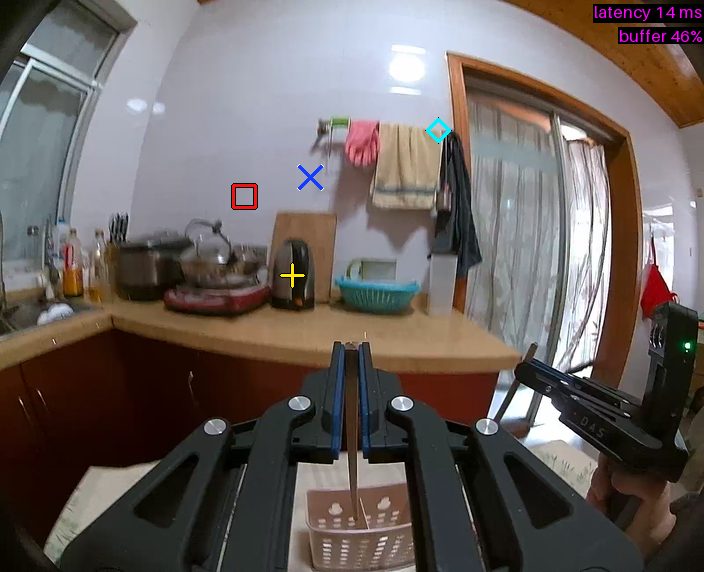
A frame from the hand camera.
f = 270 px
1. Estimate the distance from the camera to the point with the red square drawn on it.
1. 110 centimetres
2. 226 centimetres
1
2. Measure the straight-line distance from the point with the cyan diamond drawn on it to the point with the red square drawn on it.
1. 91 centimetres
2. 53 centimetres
1
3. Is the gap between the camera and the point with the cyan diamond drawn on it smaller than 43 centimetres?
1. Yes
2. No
2
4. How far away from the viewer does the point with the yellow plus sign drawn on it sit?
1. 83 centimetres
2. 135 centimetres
1
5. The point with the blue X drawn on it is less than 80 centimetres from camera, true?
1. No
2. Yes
1
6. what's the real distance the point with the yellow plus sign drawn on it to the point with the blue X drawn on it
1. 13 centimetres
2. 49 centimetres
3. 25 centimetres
2
